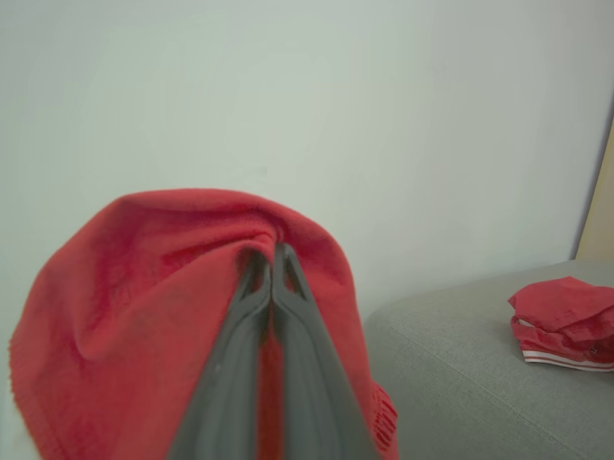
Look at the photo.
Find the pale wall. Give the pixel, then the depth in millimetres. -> (177, 96), 502 millimeters
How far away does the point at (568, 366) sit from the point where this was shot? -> 468 millimeters
